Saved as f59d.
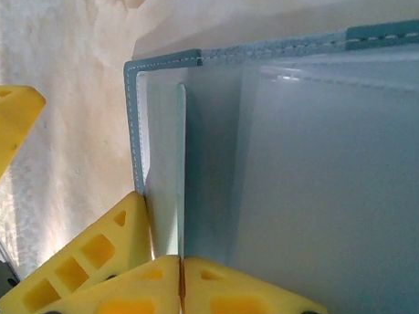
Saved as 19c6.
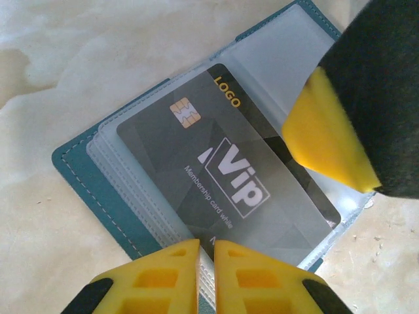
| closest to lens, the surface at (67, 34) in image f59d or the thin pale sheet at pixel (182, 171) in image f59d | The thin pale sheet at pixel (182, 171) in image f59d |
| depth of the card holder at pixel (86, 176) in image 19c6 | 10 cm |
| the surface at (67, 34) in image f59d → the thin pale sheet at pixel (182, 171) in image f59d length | 12 cm |
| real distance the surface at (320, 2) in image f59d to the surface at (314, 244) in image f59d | 6 cm |
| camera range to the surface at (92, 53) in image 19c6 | 12 cm |
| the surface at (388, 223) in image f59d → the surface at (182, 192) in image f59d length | 6 cm |
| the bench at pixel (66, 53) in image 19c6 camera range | 11 cm |
